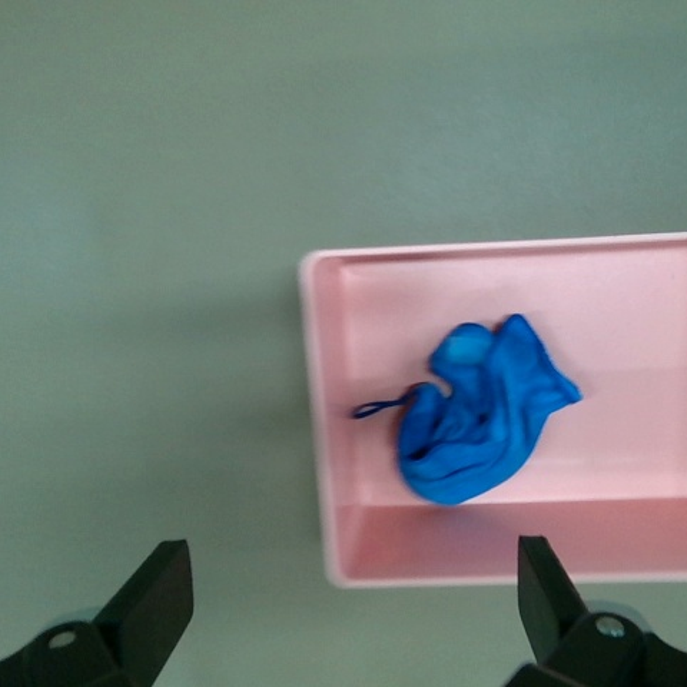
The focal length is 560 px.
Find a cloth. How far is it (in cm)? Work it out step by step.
Location: (465, 440)
Edge pixels: (399, 470), (546, 351)
Size in the image = √((546 − 399)² + (470 − 351)²) = 189 px
True size ≈ 15.3 cm
Depth = focal length × true size / size in the image = 560 × 15.3 / 189 = 45.3 cm
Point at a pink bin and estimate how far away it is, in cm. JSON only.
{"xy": [663, 478], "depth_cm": 47.2}
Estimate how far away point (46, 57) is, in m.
0.425
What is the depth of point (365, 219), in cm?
43.9
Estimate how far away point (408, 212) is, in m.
0.436
